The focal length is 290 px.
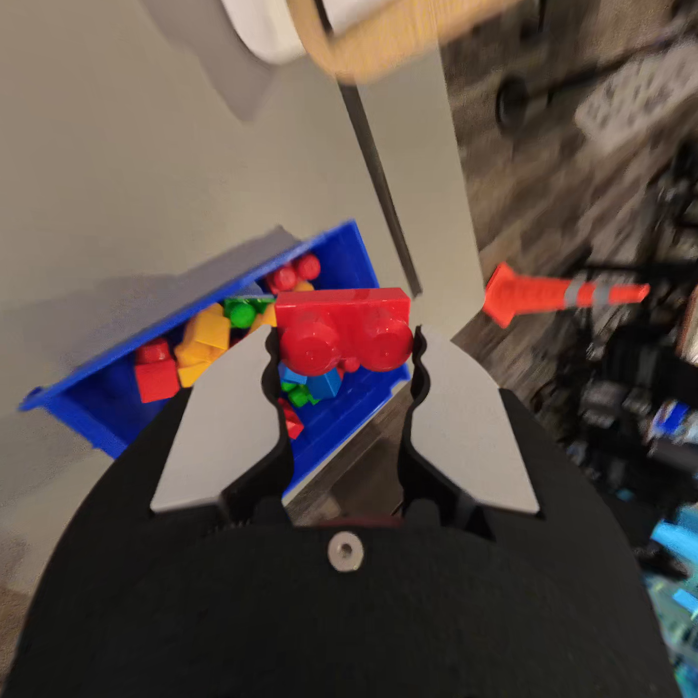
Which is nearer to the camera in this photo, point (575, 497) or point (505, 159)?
point (575, 497)

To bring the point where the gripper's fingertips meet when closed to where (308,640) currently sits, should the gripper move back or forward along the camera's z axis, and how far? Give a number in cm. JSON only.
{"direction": "back", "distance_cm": 10.3}

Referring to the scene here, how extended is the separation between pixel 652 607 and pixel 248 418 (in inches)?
3.39

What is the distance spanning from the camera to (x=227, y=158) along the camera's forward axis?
29.4cm

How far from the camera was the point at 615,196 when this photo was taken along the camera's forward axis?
2510mm

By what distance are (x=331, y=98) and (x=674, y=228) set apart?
17.852ft

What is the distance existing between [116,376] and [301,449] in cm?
20.5

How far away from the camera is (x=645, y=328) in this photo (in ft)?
7.082

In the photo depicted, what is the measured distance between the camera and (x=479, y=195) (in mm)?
1556

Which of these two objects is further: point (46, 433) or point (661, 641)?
point (46, 433)

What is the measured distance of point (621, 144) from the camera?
2323 millimetres

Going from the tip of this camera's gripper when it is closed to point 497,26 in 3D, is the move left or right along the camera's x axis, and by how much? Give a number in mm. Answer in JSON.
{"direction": "right", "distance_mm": 674}

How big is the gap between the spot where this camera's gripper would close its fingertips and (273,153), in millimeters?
278

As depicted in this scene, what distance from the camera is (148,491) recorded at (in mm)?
62

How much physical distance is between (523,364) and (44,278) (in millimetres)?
2710

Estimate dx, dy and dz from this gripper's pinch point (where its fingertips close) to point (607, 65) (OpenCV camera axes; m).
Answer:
(1.092, -1.187, 1.095)

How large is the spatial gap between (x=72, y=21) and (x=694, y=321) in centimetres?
279.1

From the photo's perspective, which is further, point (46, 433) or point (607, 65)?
point (607, 65)

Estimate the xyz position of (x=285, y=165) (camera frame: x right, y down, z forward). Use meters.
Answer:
(-0.071, -0.205, 0.327)

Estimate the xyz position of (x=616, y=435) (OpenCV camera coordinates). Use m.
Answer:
(2.502, 0.808, 2.741)

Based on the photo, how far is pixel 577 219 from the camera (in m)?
2.235

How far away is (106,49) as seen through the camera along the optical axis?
0.754 feet

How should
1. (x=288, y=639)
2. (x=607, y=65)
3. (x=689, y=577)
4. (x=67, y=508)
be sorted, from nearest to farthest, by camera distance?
(x=288, y=639)
(x=67, y=508)
(x=607, y=65)
(x=689, y=577)

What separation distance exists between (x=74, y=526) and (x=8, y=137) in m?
0.315

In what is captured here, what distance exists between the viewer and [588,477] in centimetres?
297.0

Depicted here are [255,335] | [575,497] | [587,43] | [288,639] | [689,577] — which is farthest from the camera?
[689,577]

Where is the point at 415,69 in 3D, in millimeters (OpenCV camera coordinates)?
(87, -367, 385)
